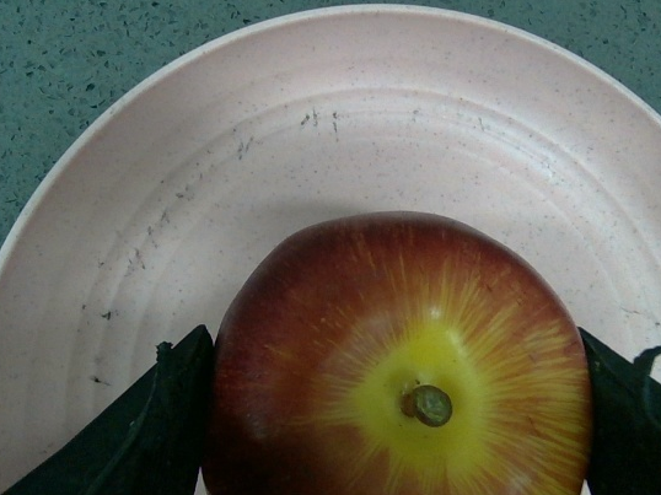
Question: Tell which is farther away: the spot at pixel (x=499, y=488) or the spot at pixel (x=332, y=20).
Answer: spot at pixel (x=332, y=20)

Question: Tell which is farther away: the spot at pixel (x=87, y=392) or the spot at pixel (x=187, y=415).
Answer: spot at pixel (x=87, y=392)

Question: Tell which is farther away: the spot at pixel (x=270, y=415) or the spot at pixel (x=353, y=23).
Answer: spot at pixel (x=353, y=23)

Question: Tell me the distance from the viewpoint to the spot at pixel (x=208, y=322). (Unit: centimetres) Round it.
Answer: 14

Question: how far is it the spot at pixel (x=270, y=415) to the spot at pixel (x=499, y=488)
(Unit: centimetres) Round it.
Answer: 4

Question: how far away is the spot at pixel (x=353, y=23) from the spot at pixel (x=87, y=392)
(Unit: centimetres) Round it.
Answer: 13

